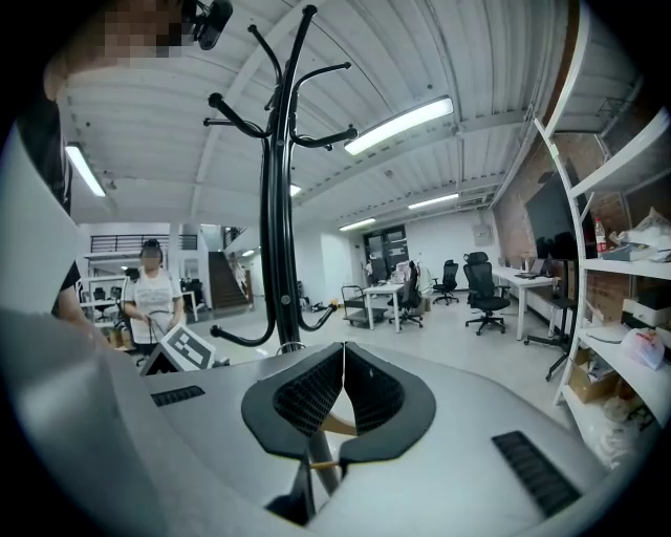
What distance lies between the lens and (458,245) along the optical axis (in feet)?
13.91

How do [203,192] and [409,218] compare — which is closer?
[203,192]

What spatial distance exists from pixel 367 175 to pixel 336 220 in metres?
2.32

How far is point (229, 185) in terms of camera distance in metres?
2.35

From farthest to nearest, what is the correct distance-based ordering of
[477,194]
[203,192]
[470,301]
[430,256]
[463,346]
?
[430,256], [477,194], [203,192], [470,301], [463,346]

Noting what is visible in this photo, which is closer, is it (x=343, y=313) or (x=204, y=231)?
(x=343, y=313)

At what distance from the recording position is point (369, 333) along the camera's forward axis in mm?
2721

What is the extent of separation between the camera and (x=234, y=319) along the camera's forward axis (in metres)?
4.25

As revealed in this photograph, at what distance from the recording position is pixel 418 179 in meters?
3.04

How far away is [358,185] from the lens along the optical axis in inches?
124.03

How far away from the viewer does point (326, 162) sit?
229.8cm

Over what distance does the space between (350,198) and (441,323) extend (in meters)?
3.43

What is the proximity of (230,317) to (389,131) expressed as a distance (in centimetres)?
599.7

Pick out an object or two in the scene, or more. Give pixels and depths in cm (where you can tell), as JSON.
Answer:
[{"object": "person", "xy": [153, 299]}, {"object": "rack", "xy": [278, 211], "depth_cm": 20.8}]

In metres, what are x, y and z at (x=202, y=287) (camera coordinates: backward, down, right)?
(-4.656, 0.786, -5.040)

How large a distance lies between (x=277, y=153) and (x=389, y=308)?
381.6 cm

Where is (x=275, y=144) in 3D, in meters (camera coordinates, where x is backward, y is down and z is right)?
(-0.205, -0.196, -0.106)

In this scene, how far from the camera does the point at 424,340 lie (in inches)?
82.95
